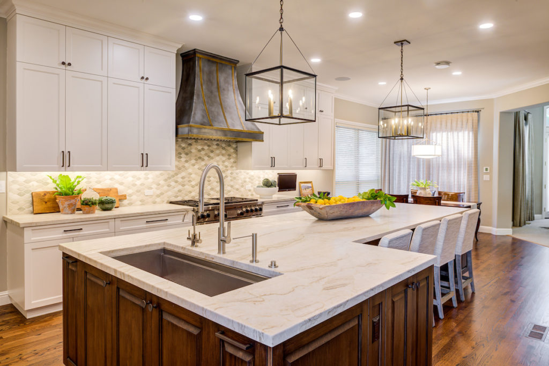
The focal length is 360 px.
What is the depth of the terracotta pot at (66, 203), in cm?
357.8
